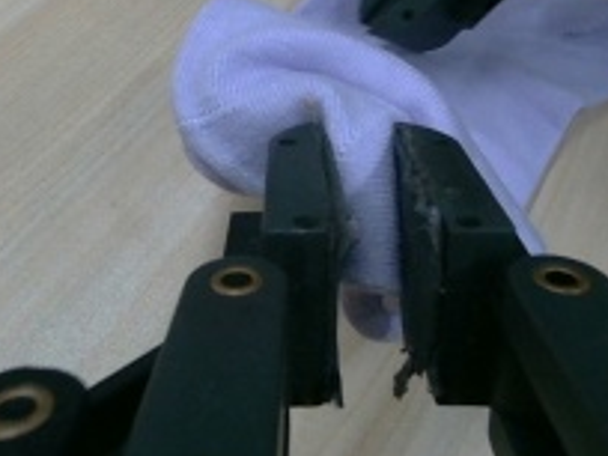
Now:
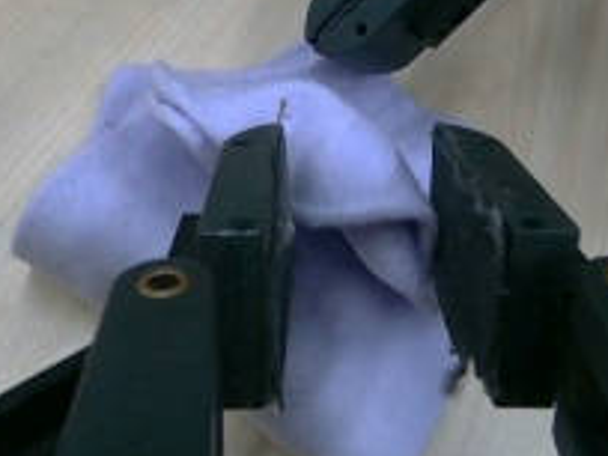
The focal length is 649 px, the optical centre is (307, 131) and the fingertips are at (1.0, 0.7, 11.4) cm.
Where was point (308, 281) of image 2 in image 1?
[445, 61]
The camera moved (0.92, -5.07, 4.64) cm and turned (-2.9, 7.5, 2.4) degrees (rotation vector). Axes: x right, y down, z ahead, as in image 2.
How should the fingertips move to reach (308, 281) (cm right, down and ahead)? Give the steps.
Match in image 1: (445, 61)
Lens distortion: small
With the camera's turn undone = (445, 61) rotated by (2.9, -7.5, -2.4) degrees = (355, 25)
Disparity in y = 25 − 281 = -256 px
Pixels from centre = 25 − 131 = -106 px
Depth = (focal length × move down − pixels from centre × move ahead) ÷ disparity = (649 × (-5.07) − (-106) × 4.64) ÷ (-256) = (-3290.43 − (-491.84)) ÷ (-256) = -2798.59 ÷ (-256) = 10.9 cm
Right of the camera = (x − centre x) × depth ÷ focal length = (308 − 307) × 10.9 ÷ 649 = 0.0 cm
Down from the camera = (y − centre y) × depth ÷ focal length = (281 − 131) × 10.9 ÷ 649 = 2.5 cm
Offset = (right, down, depth) − fingertips = (0.0, 2.5, 10.9) − (1.0, 0.7, 11.4) = (-1.0, 1.8, -0.5) cm
Between the fingers? maybe
